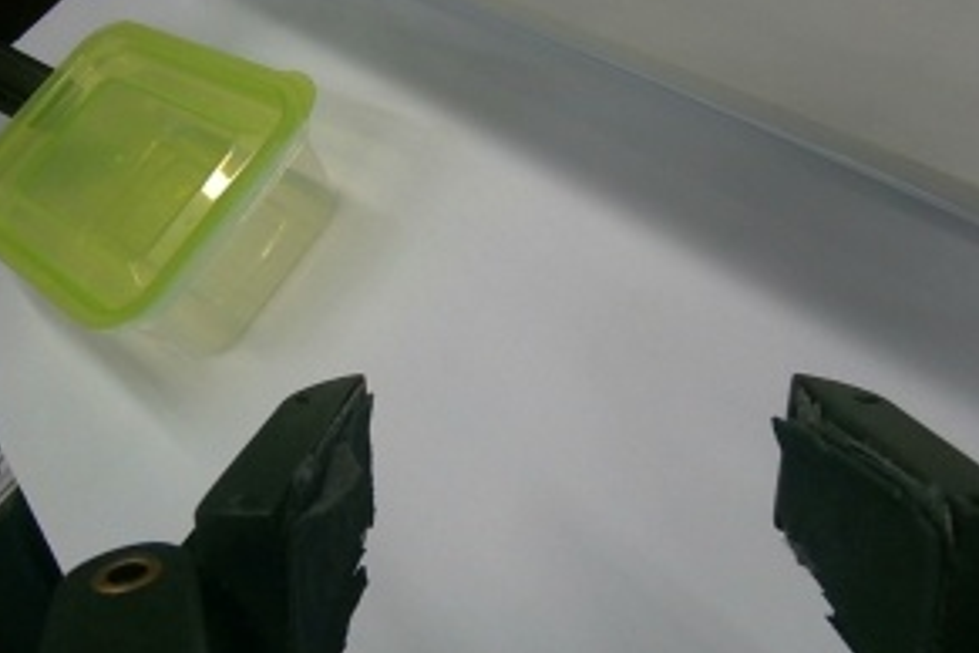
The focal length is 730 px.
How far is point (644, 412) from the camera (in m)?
0.21
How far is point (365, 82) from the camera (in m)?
0.32
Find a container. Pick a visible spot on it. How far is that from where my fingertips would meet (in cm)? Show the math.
Where the fingertips would meet: pixel (570, 443), depth ≈ 11.2 cm
Container: pixel (146, 196), depth ≈ 26.0 cm
Ahead = object depth − fingertip depth = 26.0 − 11.2 = 14.8 cm
Right of the fingertips ≈ -14.0 cm
Down from the fingertips ≈ -7.7 cm
Straight-line distance = √(ahead² + right² + down²) = √(14.8² + (-14.0)² + (-7.7)²) = 21.8 cm
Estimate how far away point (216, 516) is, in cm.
7.0
